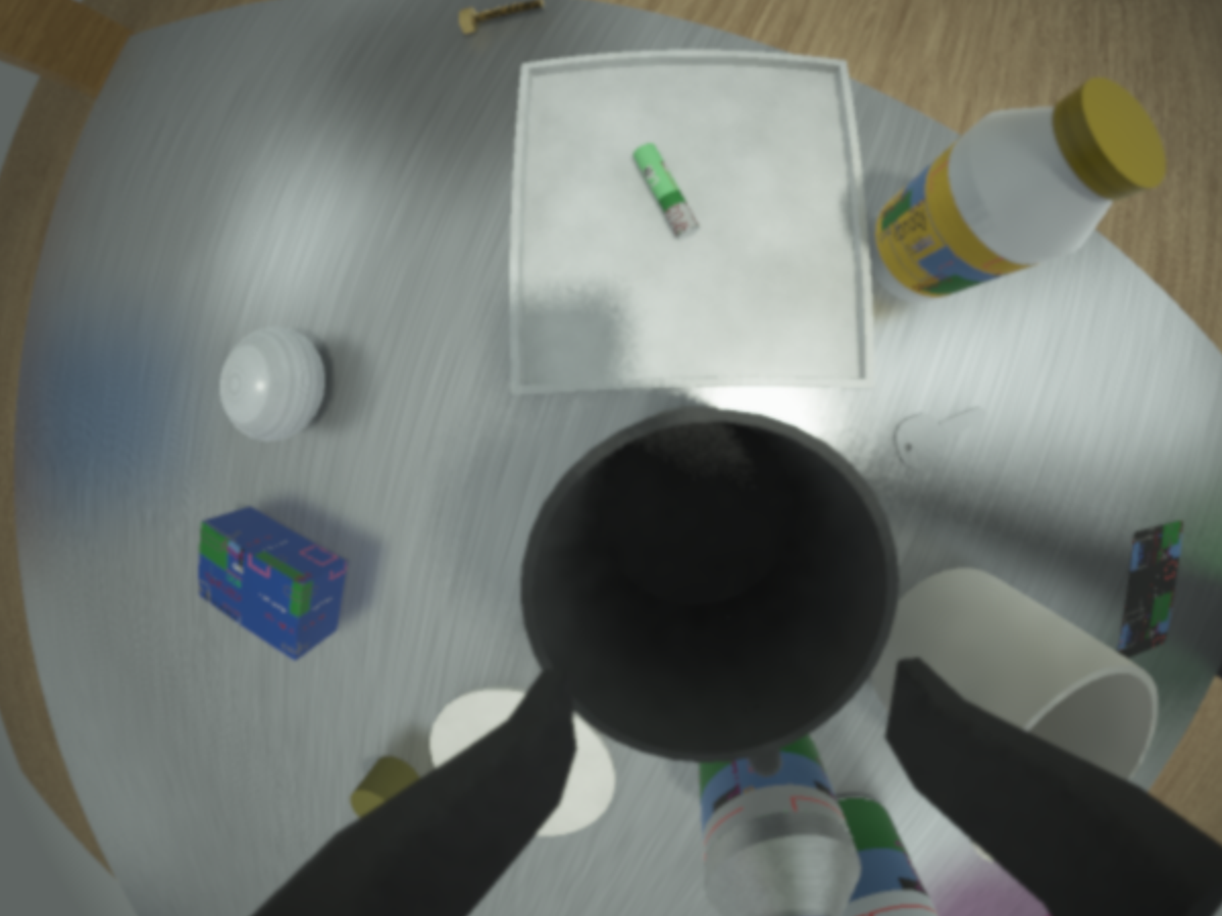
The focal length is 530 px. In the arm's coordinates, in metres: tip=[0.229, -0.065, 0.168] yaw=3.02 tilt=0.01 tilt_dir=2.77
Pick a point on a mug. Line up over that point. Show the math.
Mug: pixel (710, 584)
Going straight down, the gripper lands at: (706, 557)
Offset right in the picture ≈ 0.001 m
Offset up in the picture ≈ -0.012 m
Picture right, in the arm's axes = (cos(yaw), sin(yaw)) = (cos(3.02), sin(3.02)) = (-0.993, 0.121)
Picture up, in the arm's axes = (-sin(yaw), cos(yaw)) = (-0.121, -0.993)
Move = offset right * picture right + offset up * picture up = 0.001 * (-0.993, 0.121) + (-0.012) * (-0.121, -0.993) = (0.000, 0.012) m
New position = tip + move = (0.229, -0.065) + (0.000, 0.012) = (0.229, -0.053) m
Distance to move = sqrt(0.000^2 + 0.012^2) = 0.012 m
Lined up before the move (within 0.02 m)? 0.012 < 0.02, so yes
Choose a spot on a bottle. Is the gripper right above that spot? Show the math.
Bottle: pixel (780, 863)
Going straight down, the gripper lands at: (706, 557)
Offset right in the picture ≈ 0.020 m
Offset up in the picture ≈ -0.082 m
Picture right, in the arm's axes = (cos(yaw), sin(yaw)) = (cos(3.02), sin(3.02)) = (-0.993, 0.121)
Picture up, in the arm's axes = (-sin(yaw), cos(yaw)) = (-0.121, -0.993)
Move = offset right * picture right + offset up * picture up = 0.020 * (-0.993, 0.121) + (-0.082) * (-0.121, -0.993) = (-0.010, 0.084) m
New position = tip + move = (0.229, -0.065) + (-0.010, 0.084) = (0.219, 0.019) m
Distance to move = sqrt((-0.010)^2 + 0.084^2) = 0.085 m
Lined up (within 0.02 m)? 0.085 >= 0.02, so no
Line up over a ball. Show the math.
Ball: pixel (272, 384)
Going straight down, the gripper lands at: (706, 557)
Offset right in the picture ≈ -0.176 m
Offset up in the picture ≈ 0.083 m
Picture right, in the arm's axes = (cos(yaw), sin(yaw)) = (cos(3.02), sin(3.02)) = (-0.993, 0.121)
Picture up, in the arm's axes = (-sin(yaw), cos(yaw)) = (-0.121, -0.993)
Move = offset right * picture right + offset up * picture up = -0.176 * (-0.993, 0.121) + 0.083 * (-0.121, -0.993) = (0.165, -0.104) m
New position = tip + move = (0.229, -0.065) + (0.165, -0.104) = (0.394, -0.169) m
Distance to move = sqrt(0.165^2 + (-0.104)^2) = 0.195 m
Lined up before the move (within 0.02 m)? 0.195 >= 0.02, so no
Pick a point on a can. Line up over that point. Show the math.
Can: pixel (886, 908)
Going straight down, the gripper lands at: (706, 557)
Offset right in the picture ≈ 0.075 m
Offset up in the picture ≈ -0.142 m
Picture right, in the arm's axes = (cos(yaw), sin(yaw)) = (cos(3.02), sin(3.02)) = (-0.993, 0.121)
Picture up, in the arm's axes = (-sin(yaw), cos(yaw)) = (-0.121, -0.993)
Move = offset right * picture right + offset up * picture up = 0.075 * (-0.993, 0.121) + (-0.142) * (-0.121, -0.993) = (-0.057, 0.150) m
New position = tip + move = (0.229, -0.065) + (-0.057, 0.150) = (0.172, 0.085) m
Distance to move = sqrt((-0.057)^2 + 0.150^2) = 0.160 m
Lined up before the move (within 0.02 m)? 0.160 >= 0.02, so no
